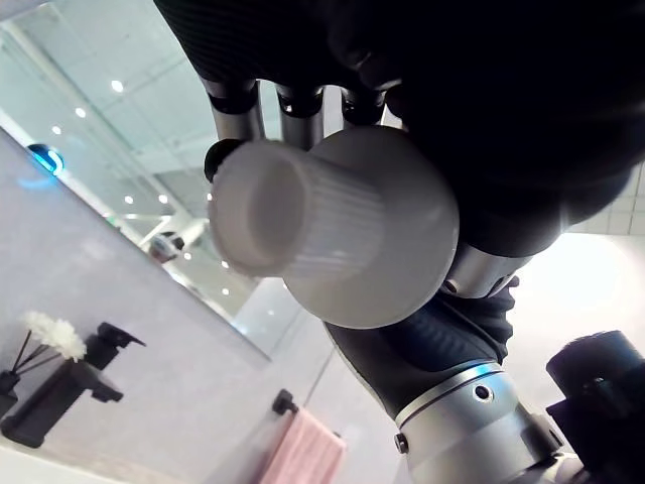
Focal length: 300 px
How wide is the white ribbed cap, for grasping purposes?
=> 2.3 cm
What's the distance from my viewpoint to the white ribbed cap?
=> 5.2 cm
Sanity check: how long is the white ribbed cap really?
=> 3.6 cm
